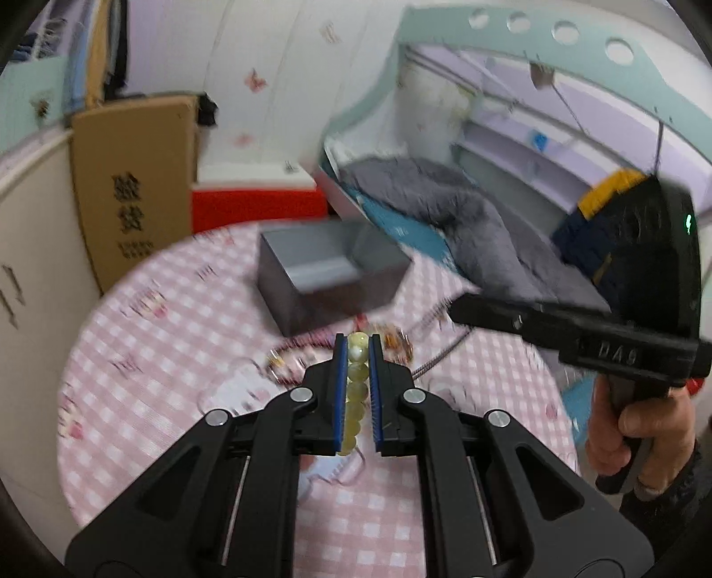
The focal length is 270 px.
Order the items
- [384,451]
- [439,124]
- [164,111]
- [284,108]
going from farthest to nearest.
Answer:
1. [439,124]
2. [284,108]
3. [164,111]
4. [384,451]

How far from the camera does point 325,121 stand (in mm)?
1462

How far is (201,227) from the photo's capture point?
117.8cm

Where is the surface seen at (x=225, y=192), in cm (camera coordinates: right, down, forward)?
(-61.5, -38.4, 113.3)

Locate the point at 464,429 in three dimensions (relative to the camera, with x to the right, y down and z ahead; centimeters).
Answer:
(3.1, 4.5, 6.7)

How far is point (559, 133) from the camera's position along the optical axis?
1.285 m

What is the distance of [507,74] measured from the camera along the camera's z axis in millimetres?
1449

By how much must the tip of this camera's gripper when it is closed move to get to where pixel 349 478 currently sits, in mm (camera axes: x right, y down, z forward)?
(-6, 116, 31)

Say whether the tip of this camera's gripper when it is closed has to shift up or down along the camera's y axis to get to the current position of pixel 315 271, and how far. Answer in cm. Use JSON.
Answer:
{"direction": "up", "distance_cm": 3.8}

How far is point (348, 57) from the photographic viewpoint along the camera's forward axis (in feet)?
4.001

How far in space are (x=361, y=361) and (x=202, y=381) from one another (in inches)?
6.01

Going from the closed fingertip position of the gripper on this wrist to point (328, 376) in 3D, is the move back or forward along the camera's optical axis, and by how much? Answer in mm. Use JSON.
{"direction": "back", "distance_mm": 40}

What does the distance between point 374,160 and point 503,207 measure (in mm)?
786

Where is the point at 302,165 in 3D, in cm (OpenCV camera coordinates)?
(-34.3, -68.6, 160.1)

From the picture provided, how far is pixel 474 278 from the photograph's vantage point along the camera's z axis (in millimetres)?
915

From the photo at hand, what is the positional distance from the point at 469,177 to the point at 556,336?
7.266 feet

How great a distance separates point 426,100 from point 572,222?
4.142 ft

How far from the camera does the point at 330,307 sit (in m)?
0.249

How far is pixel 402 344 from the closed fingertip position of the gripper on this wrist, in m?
0.161

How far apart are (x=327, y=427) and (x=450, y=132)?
2294mm

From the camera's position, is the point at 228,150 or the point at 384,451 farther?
the point at 228,150

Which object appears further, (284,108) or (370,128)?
(370,128)

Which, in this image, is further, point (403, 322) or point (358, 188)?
point (358, 188)

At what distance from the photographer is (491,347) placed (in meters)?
0.319

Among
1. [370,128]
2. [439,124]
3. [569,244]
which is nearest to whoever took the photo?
[569,244]

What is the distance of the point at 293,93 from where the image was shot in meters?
1.259

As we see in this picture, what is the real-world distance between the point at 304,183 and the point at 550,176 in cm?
154.3
